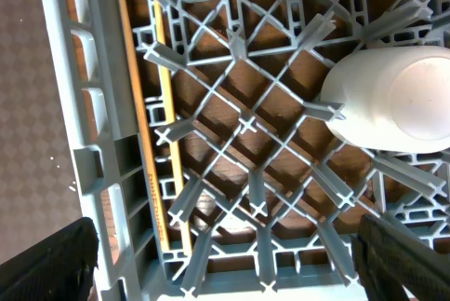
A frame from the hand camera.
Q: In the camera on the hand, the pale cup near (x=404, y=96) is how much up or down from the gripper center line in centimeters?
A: 2.2 up
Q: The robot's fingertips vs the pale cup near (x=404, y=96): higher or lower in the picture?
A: lower
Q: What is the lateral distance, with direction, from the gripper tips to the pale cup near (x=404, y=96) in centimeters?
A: 9.7 to the right
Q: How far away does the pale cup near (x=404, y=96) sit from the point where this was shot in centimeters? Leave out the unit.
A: 15.8
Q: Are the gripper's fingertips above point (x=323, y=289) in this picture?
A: yes
